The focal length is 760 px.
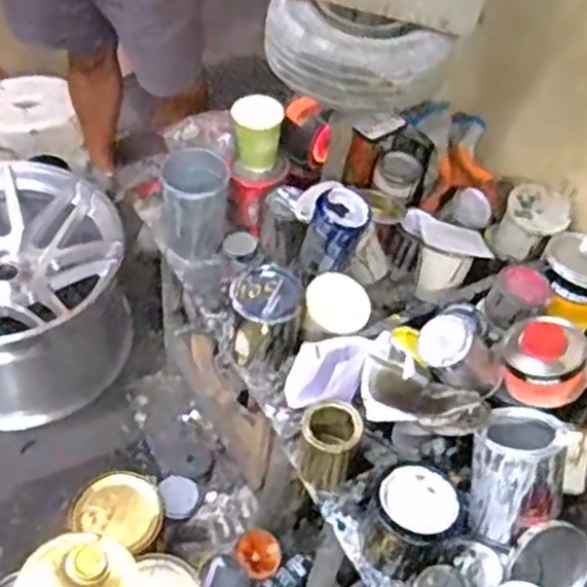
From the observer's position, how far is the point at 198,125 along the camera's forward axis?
4.076 feet

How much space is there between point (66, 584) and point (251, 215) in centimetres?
62.4

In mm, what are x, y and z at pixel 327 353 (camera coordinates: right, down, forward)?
(45, 81, 1022)

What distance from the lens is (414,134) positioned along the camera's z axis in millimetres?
1307

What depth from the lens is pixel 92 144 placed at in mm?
2022

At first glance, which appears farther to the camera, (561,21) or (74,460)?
(74,460)

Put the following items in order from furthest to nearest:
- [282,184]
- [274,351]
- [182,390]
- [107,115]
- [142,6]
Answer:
[107,115], [182,390], [142,6], [282,184], [274,351]

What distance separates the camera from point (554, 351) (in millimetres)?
968

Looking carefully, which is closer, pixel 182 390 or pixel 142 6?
pixel 142 6

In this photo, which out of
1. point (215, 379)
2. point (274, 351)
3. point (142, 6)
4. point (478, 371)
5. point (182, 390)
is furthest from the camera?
point (182, 390)

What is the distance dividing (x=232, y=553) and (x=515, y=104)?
100.6 centimetres

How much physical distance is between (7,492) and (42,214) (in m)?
0.626

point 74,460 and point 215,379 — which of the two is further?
point 74,460

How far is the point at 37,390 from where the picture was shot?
175.5 centimetres

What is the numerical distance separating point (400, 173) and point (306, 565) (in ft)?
2.480

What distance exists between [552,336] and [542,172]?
34.3 cm

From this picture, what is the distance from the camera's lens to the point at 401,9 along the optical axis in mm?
933

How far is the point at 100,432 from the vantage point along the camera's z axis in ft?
5.562

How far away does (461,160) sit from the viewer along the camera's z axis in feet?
4.144

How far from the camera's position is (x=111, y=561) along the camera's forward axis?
3.474 ft

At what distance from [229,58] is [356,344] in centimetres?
106.1

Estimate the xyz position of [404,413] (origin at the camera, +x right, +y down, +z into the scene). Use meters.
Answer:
(0.135, 0.147, 0.931)

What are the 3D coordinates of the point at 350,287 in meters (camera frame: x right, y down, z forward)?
(0.081, -0.008, 1.096)
